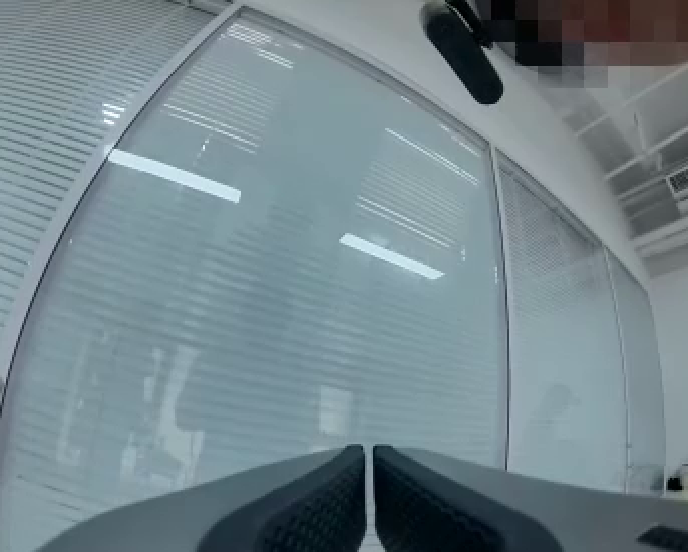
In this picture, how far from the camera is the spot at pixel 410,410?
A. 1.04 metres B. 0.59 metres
B
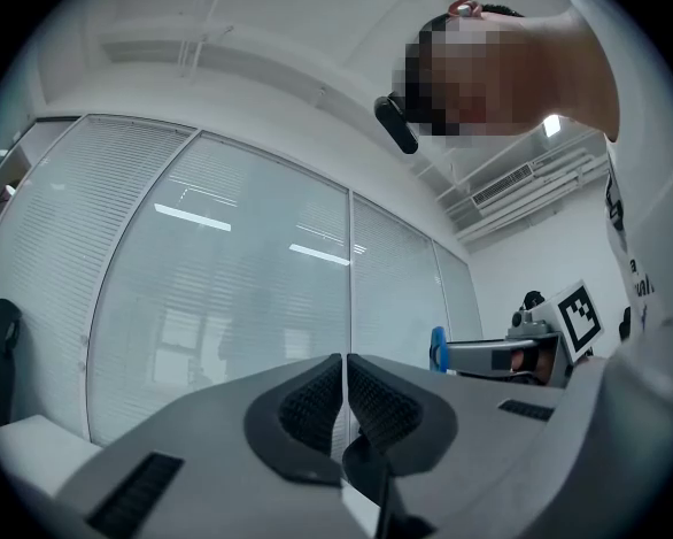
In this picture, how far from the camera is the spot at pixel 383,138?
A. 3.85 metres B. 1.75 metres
B
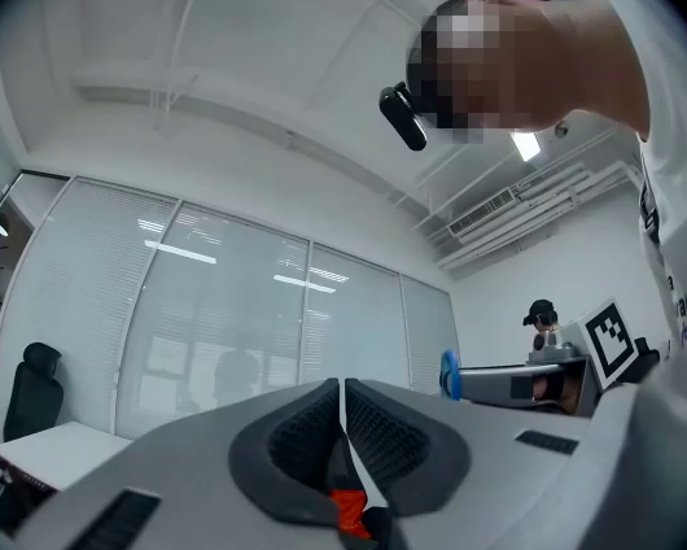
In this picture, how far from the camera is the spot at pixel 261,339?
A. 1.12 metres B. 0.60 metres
A
